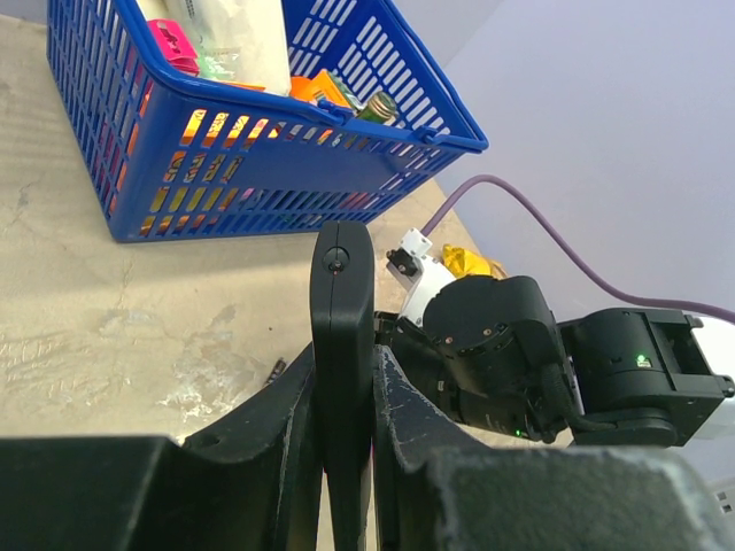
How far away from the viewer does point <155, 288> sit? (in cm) 39.5 cm
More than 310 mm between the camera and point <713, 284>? yes
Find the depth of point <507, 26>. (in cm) 80.0 cm
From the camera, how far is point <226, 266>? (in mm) 457 mm
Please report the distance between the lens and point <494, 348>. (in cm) 24.5 cm
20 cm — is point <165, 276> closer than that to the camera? no
